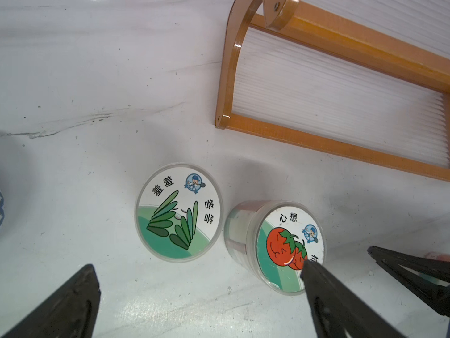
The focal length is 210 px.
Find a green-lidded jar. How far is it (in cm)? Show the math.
Location: (178, 211)
Edges: (134, 216), (222, 209)
Apparent size = √((222 - 134)² + (216 - 209)²) = 88 px
Actual size ≈ 7.8 cm
Depth = focal length · actual size / apparent size = 210 · 7.8 / 88 = 18.6 cm
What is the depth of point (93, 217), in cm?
24.2
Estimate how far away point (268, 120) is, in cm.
31.8
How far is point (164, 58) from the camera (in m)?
0.296
